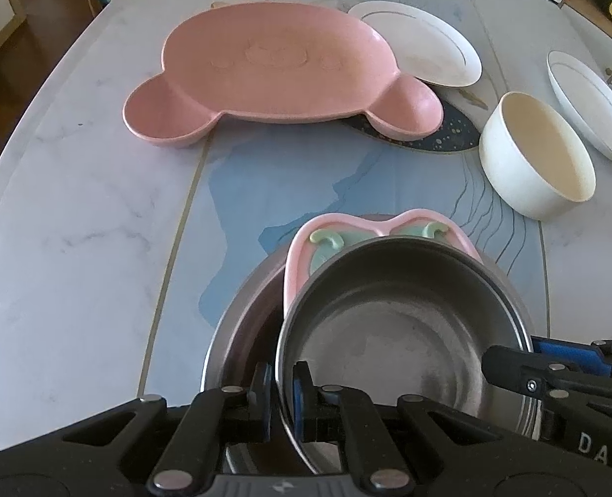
<question>For the point at (199, 15) and the point at (186, 226), how much farther from the camera is the first?</question>
<answer>The point at (199, 15) is farther by 3.9 centimeters.</answer>
<question>Which is further into the scene, the point at (501, 258) or the point at (84, 225)?</question>
<answer>The point at (501, 258), by depth.</answer>
<question>distance the point at (186, 41) and the point at (254, 353)</question>
<answer>About 27.2 centimeters apart.</answer>
<question>If you measured from the camera, would the point at (186, 41) or the point at (65, 225) be closer?</question>
<answer>I'd say the point at (65, 225).</answer>
<question>Could you estimate how far the point at (254, 353) is from the camera?</question>
<answer>It's 15.8 centimeters away.</answer>
<question>Determine the distance from the point at (501, 258) to the point at (186, 226).</question>
<answer>About 24.7 centimeters apart.</answer>
